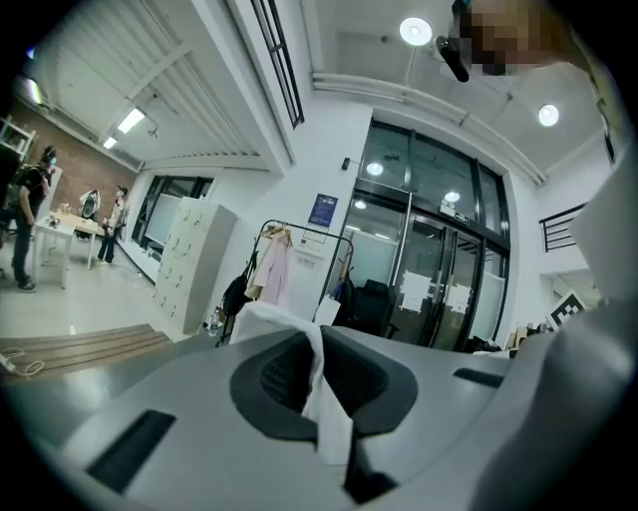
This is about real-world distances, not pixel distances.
What's the distance between the spot at pixel (382, 326) and the spot at pixel (362, 282)?
0.69 m
Could you estimate how far the spot at pixel (220, 218) is from the camera?
1.82 m
what is distance of the spot at pixel (382, 326) to the camera
1.83 m
